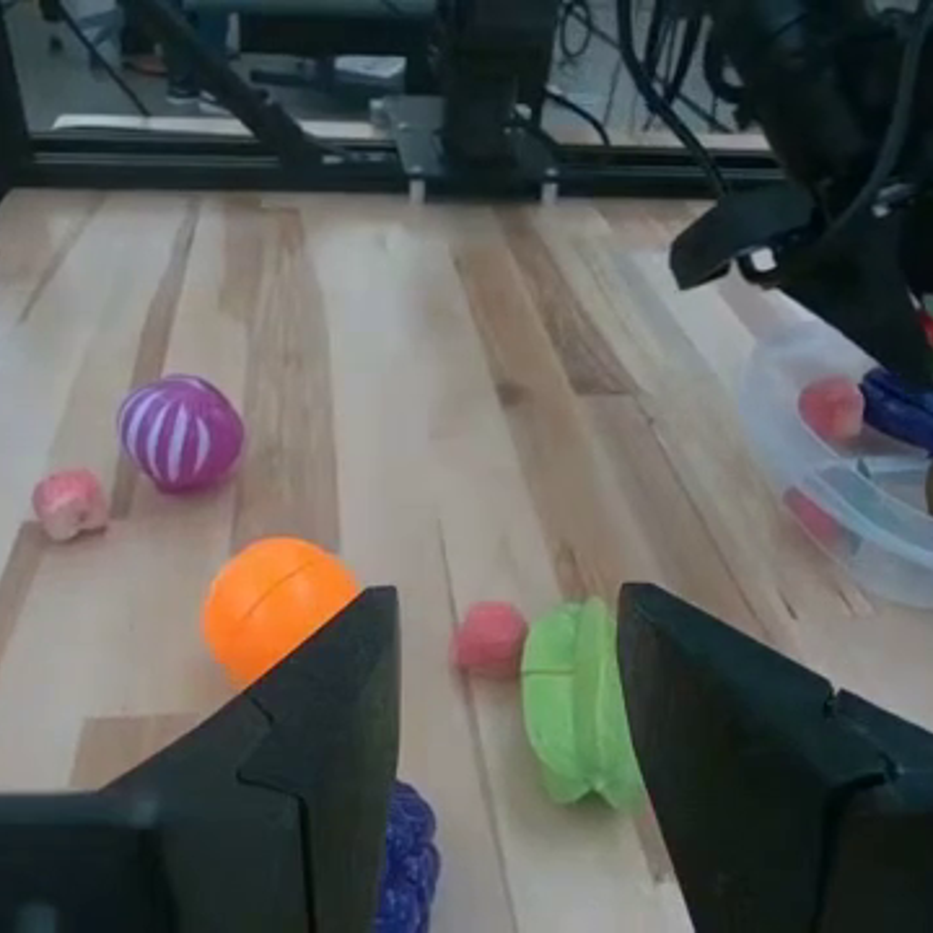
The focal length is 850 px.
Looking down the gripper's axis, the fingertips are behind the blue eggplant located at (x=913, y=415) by 0.305 metres.
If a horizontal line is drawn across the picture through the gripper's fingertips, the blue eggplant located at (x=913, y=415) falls above it.
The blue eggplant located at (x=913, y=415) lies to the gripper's right.
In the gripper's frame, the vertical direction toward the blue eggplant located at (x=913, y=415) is down.
